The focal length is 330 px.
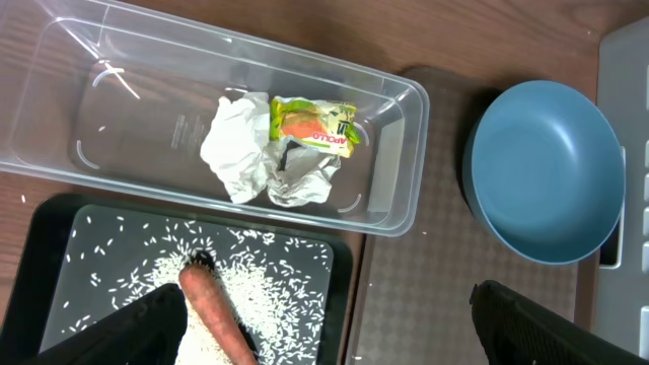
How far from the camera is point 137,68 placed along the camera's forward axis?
32.3 cm

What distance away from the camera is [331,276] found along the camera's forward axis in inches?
13.56

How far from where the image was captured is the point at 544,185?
1.338 feet

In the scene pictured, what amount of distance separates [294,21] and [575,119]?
35.2 cm

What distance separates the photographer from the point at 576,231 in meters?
0.383

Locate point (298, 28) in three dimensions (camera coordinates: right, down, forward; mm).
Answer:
(-32, -172, 365)

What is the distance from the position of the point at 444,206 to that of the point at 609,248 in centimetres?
21.5

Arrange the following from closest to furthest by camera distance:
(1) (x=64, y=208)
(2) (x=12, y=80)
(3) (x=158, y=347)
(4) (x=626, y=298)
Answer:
1. (3) (x=158, y=347)
2. (2) (x=12, y=80)
3. (1) (x=64, y=208)
4. (4) (x=626, y=298)

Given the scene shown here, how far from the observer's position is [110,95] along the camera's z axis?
1.041 ft

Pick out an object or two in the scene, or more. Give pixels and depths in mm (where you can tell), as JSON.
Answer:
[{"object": "shallow black tray", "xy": [56, 219], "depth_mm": 290}, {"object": "green-yellow scrap", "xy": [311, 124], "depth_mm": 302}, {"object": "orange carrot", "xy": [216, 316], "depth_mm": 296}, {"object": "crumpled paper wad", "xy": [238, 152], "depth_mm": 301}, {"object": "clear tub", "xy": [394, 161]}]

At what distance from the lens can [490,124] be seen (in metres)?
0.390

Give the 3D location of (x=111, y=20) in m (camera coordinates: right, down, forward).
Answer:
(-0.168, -0.126, 0.253)

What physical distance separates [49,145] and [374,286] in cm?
34.4

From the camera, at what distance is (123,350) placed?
0.068m

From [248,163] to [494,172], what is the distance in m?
0.288

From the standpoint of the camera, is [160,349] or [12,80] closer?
[160,349]

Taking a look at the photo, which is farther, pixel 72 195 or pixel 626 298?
pixel 626 298

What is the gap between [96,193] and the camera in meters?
0.304
